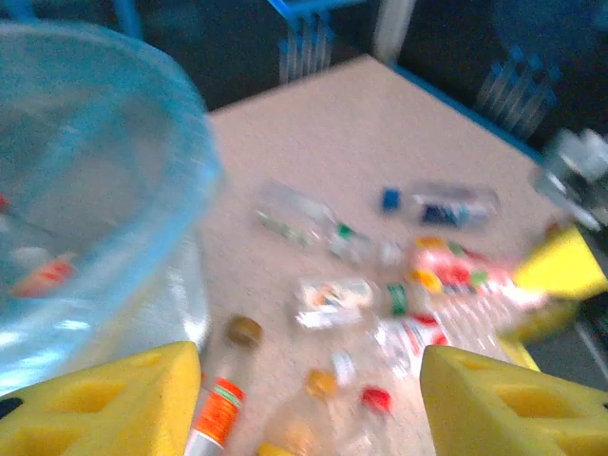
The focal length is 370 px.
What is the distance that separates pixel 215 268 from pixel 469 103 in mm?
629

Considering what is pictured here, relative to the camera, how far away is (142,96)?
0.893ft

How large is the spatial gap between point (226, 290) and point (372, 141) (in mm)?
383

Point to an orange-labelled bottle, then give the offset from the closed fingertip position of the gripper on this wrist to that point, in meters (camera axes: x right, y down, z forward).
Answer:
(217,418), offset (-0.078, 0.135, 0.233)

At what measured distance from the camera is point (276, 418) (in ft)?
1.146

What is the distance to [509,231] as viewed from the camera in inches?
22.21

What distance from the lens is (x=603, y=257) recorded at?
0.238 metres

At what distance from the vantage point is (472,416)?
0.215 ft

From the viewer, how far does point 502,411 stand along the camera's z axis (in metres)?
0.060

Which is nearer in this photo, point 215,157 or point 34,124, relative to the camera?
point 215,157

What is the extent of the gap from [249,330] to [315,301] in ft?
0.253

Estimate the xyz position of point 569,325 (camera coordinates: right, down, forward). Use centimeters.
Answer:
(13.6, 5.0, 18.7)

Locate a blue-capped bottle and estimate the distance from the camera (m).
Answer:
(446, 204), 0.518 m

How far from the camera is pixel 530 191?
0.624m

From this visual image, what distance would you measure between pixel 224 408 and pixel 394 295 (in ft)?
0.708

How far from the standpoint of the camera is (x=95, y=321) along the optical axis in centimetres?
16.2

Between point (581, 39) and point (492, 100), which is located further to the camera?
point (492, 100)

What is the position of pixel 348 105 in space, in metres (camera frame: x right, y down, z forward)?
(0.088, -0.240, 0.731)
